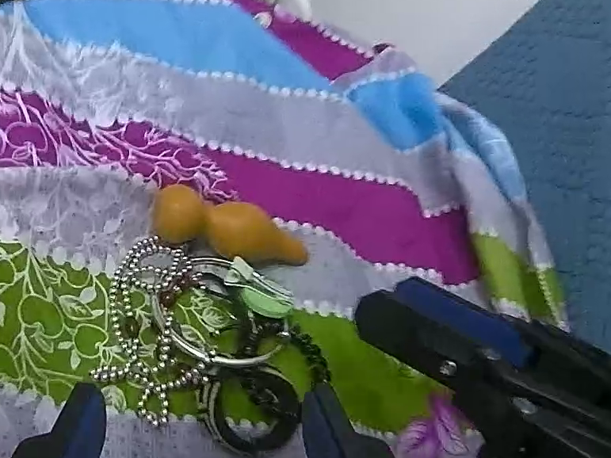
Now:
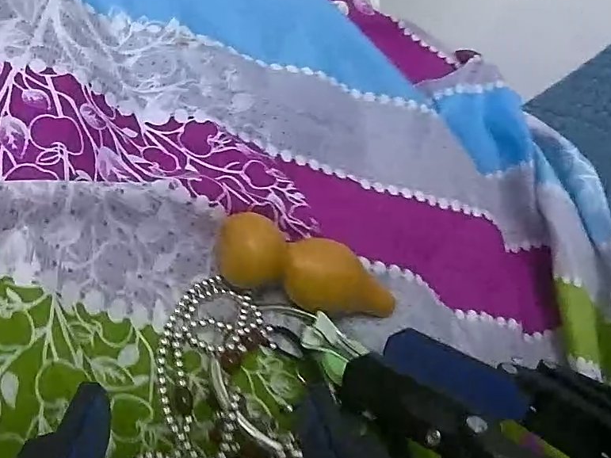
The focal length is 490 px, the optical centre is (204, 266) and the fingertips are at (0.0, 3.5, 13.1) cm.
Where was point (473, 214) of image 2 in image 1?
[387, 182]
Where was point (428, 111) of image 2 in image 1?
[339, 99]
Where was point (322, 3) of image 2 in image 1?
[242, 18]
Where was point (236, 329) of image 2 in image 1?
[170, 272]
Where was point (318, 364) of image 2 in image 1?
[239, 299]
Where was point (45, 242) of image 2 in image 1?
[22, 212]
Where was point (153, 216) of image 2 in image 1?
[101, 191]
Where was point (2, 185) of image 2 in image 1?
out of view
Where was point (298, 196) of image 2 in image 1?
[220, 173]
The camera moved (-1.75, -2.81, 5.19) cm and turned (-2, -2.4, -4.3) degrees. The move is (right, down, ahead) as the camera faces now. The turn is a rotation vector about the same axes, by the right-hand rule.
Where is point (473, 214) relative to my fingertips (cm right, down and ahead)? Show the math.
Same point in image 1: (387, 182)
Lens distortion: too large to triangulate
Estimated depth ≈ 26.6 cm
Right of the camera ≈ 16.5 cm
Down from the camera ≈ -3.2 cm
Offset = (right, down, depth) - fingertips = (16.5, -3.2, 26.6) - (0.0, 3.5, 13.1) = (16.5, -6.7, 13.5) cm
Between the fingers? no
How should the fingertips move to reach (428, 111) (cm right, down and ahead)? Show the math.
Same point in image 1: (339, 99)
Lens distortion: too large to triangulate
Estimated depth ≈ 26.4 cm
Right of the camera ≈ 13.6 cm
Down from the camera ≈ -9.4 cm
Offset = (right, down, depth) - fingertips = (13.6, -9.4, 26.4) - (0.0, 3.5, 13.1) = (13.6, -12.9, 13.3) cm
Between the fingers? no
